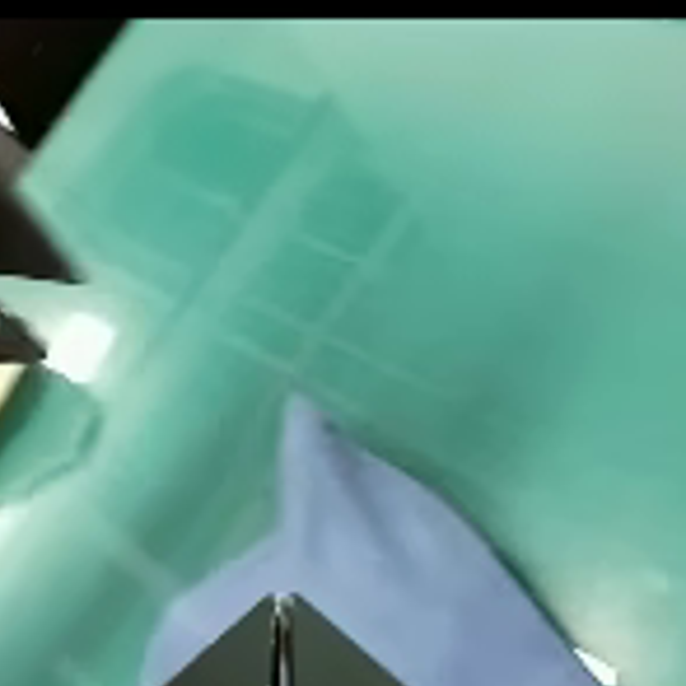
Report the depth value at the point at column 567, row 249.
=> 68.1 centimeters
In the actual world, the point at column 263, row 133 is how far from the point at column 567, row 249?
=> 27.6 centimeters
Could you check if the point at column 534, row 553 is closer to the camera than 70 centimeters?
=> yes
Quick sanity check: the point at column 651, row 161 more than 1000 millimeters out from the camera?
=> no
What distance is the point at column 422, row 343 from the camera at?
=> 69.1 centimeters
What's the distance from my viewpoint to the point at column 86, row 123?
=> 94.7 centimeters
